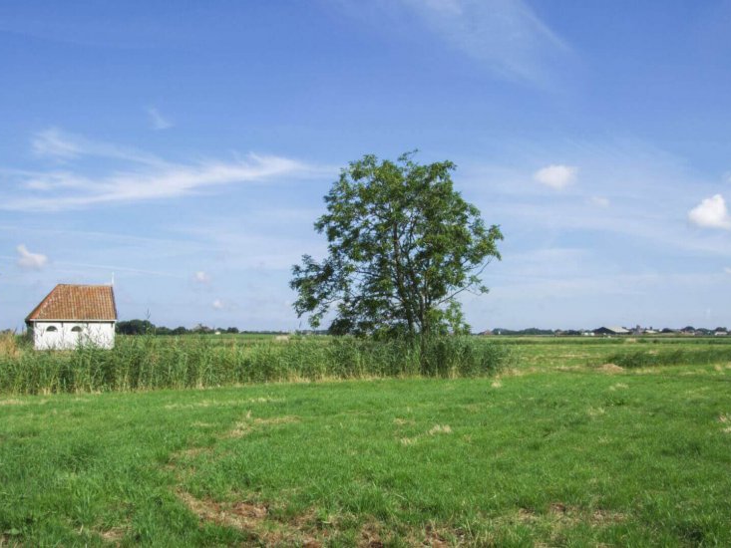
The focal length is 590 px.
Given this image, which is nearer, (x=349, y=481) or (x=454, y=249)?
(x=349, y=481)

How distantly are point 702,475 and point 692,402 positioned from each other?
793 centimetres

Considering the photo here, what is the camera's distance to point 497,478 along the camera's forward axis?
705 centimetres

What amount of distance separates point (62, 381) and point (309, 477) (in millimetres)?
15264

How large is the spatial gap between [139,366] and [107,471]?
541 inches

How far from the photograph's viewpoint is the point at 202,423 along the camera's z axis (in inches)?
446

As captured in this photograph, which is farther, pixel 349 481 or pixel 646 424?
pixel 646 424

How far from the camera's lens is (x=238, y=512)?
623cm

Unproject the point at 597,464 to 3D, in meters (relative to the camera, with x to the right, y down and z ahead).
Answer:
(3.06, 2.52, 7.74)

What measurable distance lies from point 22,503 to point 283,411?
24.0ft

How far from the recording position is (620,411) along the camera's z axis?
12.4 metres

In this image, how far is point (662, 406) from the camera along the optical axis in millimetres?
13228

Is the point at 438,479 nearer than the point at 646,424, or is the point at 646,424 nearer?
the point at 438,479

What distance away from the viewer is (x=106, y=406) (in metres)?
14.7

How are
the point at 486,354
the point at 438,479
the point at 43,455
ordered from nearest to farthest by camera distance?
the point at 438,479, the point at 43,455, the point at 486,354

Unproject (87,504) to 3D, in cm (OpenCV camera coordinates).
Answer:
(-294, 244, 621)

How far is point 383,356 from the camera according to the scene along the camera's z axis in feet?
83.7

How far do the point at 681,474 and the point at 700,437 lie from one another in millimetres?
2503

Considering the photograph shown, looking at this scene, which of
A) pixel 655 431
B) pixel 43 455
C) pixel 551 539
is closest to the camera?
pixel 551 539

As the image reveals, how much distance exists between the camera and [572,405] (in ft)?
44.7

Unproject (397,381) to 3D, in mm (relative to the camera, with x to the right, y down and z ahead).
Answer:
(1244, 4177, 22858)

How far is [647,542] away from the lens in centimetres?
508

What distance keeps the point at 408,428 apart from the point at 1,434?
724 centimetres
